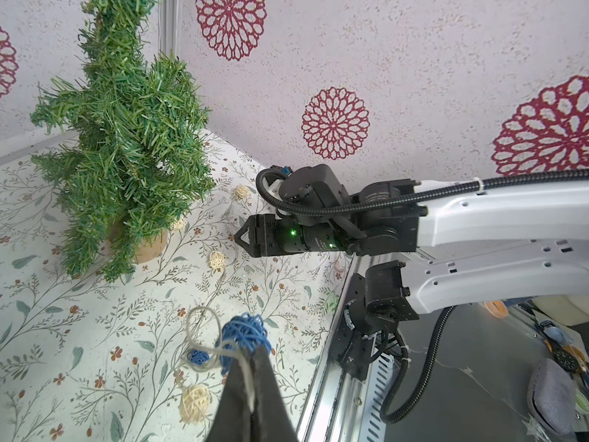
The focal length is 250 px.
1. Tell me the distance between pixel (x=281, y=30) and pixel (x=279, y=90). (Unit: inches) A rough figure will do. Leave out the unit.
5
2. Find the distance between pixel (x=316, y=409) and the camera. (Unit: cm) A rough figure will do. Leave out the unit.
40
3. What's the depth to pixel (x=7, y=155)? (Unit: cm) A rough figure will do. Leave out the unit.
43
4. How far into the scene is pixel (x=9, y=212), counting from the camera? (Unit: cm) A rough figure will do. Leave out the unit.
36
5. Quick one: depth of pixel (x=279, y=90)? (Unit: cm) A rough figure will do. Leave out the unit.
66
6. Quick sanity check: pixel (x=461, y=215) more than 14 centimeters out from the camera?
Yep
